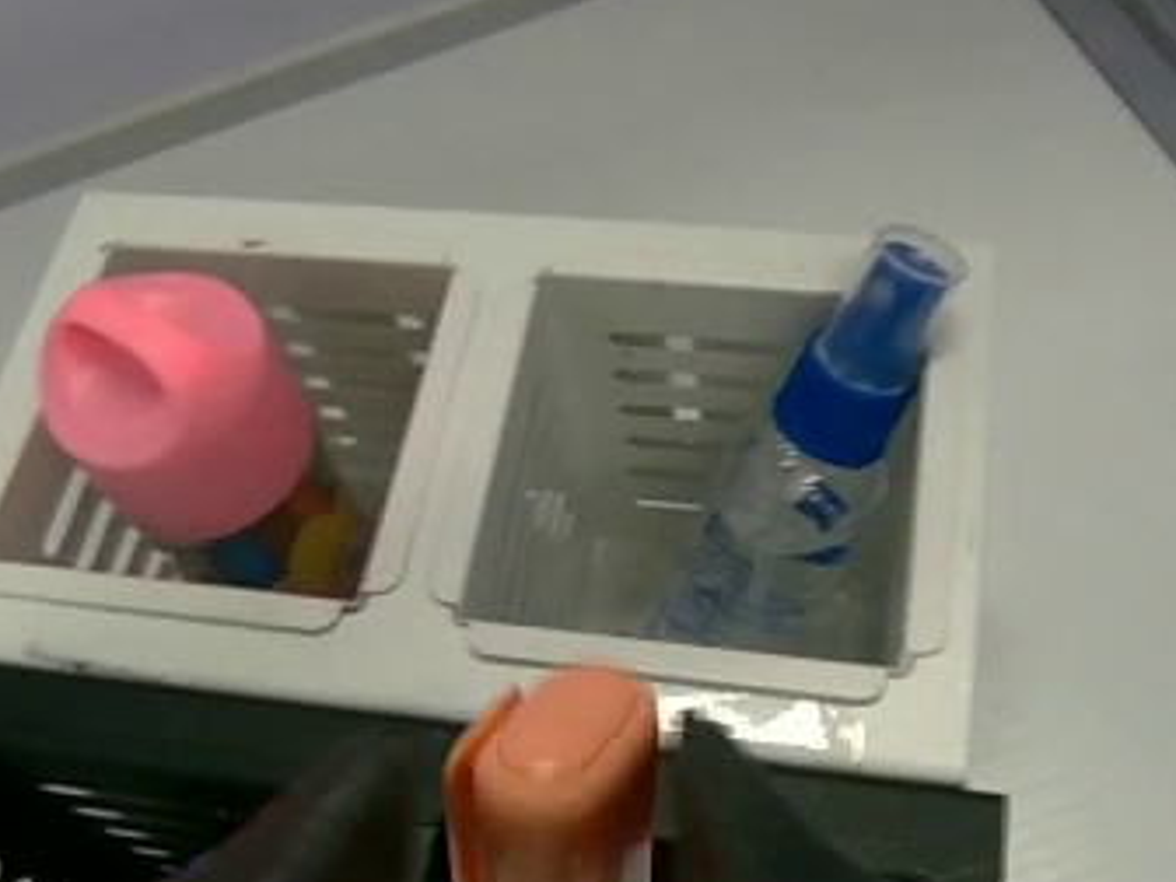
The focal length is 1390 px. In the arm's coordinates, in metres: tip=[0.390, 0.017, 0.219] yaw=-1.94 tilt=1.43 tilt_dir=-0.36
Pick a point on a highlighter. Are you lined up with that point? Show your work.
Highlighter: at (554, 778)
Spot straight below the gripper: (539, 759)
Offset right in the image ≈ 0.003 m
Offset up in the image ≈ -0.007 m
Image right, in the arm's axes = (cos(yaw), sin(yaw)) = (cos(-1.94), sin(-1.94)) = (-0.361, -0.933)
Image up, in the arm's axes = (-sin(yaw), cos(yaw)) = (0.933, -0.361)
Move = offset right × image right + offset up × image up = 0.003 × (-0.361, -0.933) + (-0.007) × (0.933, -0.361) = (-0.008, 0.000) m
Target = tip + move = (0.390, 0.017) + (-0.008, 0.000) = (0.382, 0.017) m
Distance to move = √((-0.008)² + 0.000²) = 0.008 m
Lined up (within 0.02 m)? 0.008 < 0.02, so yes
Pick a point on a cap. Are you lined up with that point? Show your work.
Cap: at (166, 379)
Spot straight below the gripper: (539, 759)
Offset right in the image ≈ -0.073 m
Offset up in the image ≈ 0.094 m
Image right, in the arm's axes = (cos(yaw), sin(yaw)) = (cos(-1.94), sin(-1.94)) = (-0.361, -0.933)
Image up, in the arm's axes = (-sin(yaw), cos(yaw)) = (0.933, -0.361)
Move = offset right × image right + offset up × image up = -0.073 × (-0.361, -0.933) + 0.094 × (0.933, -0.361) = (0.114, 0.034) m
Target = tip + move = (0.390, 0.017) + (0.114, 0.034) = (0.504, 0.051) m
Distance to move = √(0.114² + 0.034²) = 0.119 m
Lined up (within 0.02 m)? 0.119 ≥ 0.02, so no
